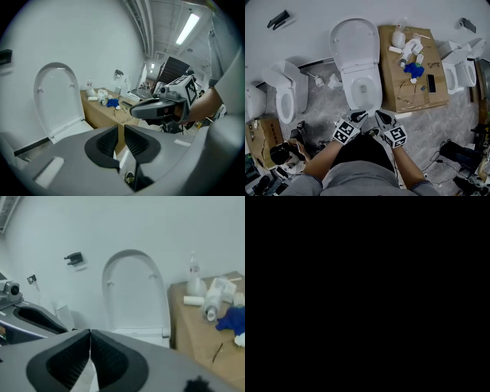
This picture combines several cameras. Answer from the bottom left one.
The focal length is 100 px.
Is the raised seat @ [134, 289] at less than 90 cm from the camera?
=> Yep.
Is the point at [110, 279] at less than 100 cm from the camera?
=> Yep.
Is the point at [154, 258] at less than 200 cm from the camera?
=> Yep.
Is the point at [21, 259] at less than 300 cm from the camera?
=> Yep.
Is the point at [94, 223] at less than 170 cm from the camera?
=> Yep.
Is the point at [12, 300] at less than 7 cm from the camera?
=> Nope.
